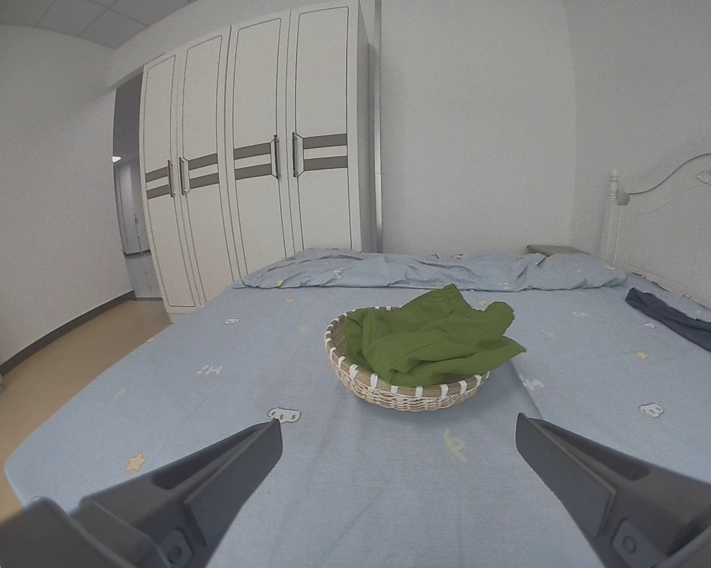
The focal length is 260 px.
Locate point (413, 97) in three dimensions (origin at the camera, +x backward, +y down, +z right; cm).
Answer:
(-157.7, -134.4, 36.7)

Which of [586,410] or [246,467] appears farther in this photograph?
[586,410]

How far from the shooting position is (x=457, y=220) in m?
1.78

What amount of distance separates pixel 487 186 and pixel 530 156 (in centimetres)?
43.0

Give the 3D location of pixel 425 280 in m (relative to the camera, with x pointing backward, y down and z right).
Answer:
(-0.895, -0.014, 0.247)

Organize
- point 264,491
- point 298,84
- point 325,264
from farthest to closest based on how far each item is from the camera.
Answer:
point 298,84, point 325,264, point 264,491

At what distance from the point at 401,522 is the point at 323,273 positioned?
850 millimetres

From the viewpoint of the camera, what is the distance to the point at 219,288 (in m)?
1.69

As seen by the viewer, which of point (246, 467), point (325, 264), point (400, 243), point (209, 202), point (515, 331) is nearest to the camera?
point (246, 467)

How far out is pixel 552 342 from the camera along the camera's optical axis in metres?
0.46

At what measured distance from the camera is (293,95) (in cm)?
124.6

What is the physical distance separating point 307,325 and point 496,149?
5.963 ft

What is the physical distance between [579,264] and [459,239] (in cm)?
101.3

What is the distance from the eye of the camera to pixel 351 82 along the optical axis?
3.871ft

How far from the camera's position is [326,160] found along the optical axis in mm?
1330

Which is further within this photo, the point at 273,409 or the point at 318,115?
the point at 318,115

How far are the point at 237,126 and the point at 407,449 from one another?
1.73 m

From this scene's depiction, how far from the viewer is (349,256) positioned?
114.2 centimetres

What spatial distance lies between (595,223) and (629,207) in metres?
0.41

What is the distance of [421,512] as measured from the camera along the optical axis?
0.20m

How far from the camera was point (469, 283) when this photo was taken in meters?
0.85

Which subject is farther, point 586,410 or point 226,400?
point 226,400

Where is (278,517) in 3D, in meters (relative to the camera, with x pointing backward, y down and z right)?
(-0.209, 0.241, -0.092)
